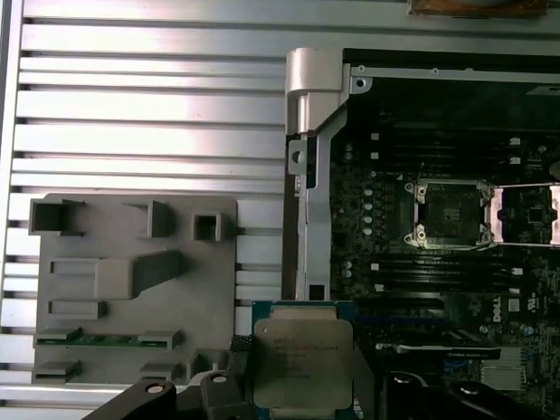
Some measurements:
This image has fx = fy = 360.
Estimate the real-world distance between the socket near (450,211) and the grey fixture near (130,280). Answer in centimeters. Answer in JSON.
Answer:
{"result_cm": 31.9}
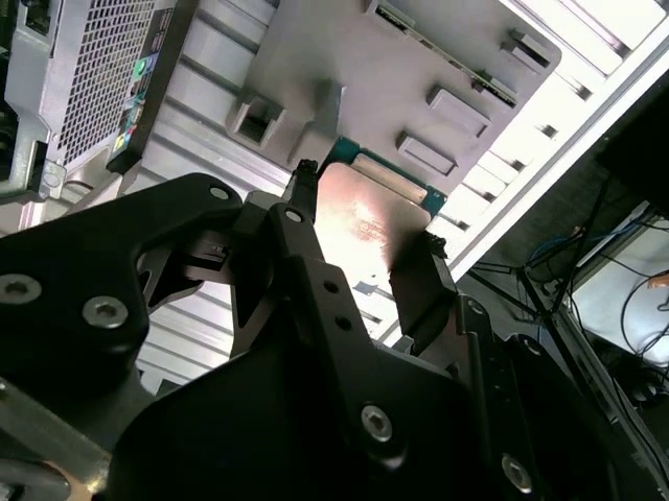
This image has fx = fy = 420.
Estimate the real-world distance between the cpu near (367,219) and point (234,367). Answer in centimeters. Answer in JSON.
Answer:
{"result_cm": 8.7}
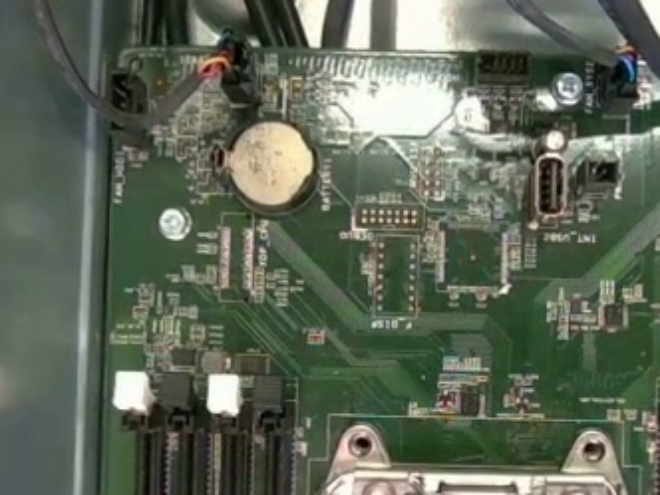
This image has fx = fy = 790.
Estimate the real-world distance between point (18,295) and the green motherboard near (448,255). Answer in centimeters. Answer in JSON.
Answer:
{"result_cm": 9.4}
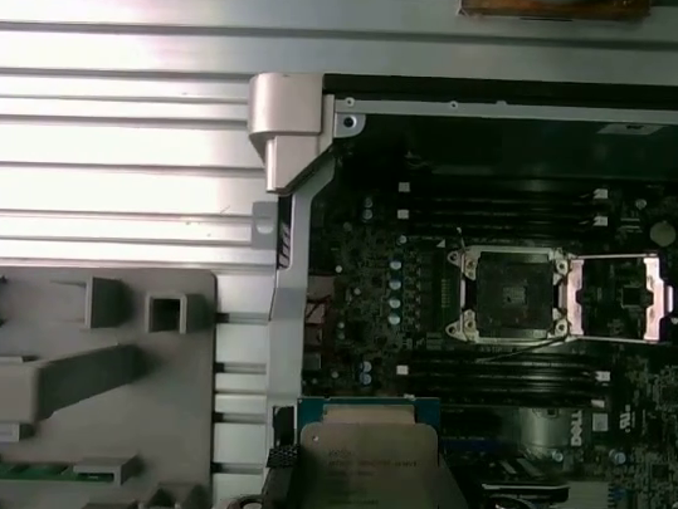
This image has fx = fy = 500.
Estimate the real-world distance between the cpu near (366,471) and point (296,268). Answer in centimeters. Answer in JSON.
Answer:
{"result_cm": 12.0}
